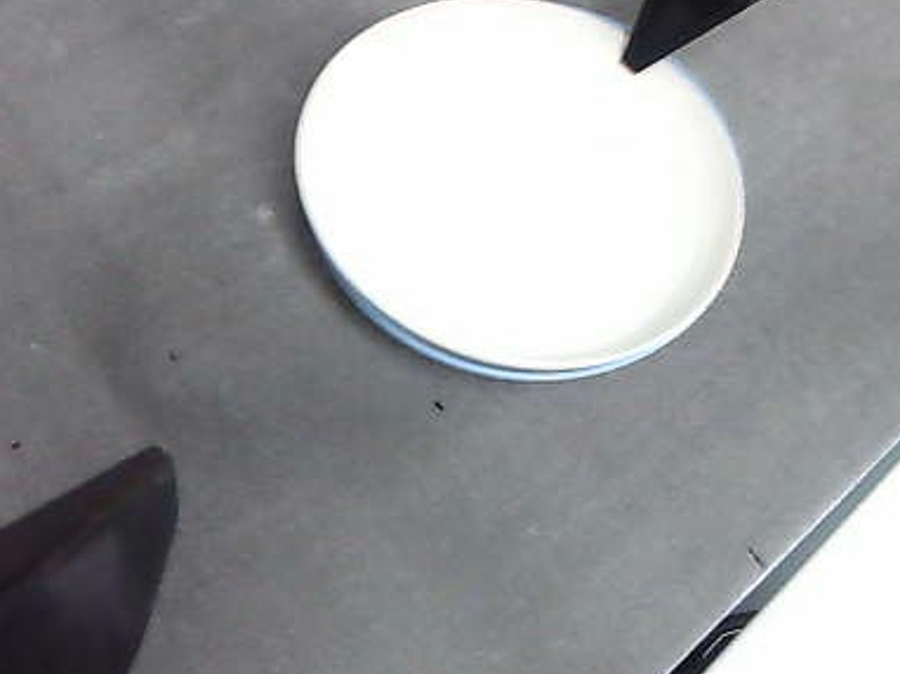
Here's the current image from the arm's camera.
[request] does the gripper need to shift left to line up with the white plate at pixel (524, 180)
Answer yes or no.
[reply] yes
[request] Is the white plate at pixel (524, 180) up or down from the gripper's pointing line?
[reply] Shift down.
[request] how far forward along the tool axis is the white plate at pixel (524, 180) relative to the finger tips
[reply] The white plate at pixel (524, 180): 0.408 meters.
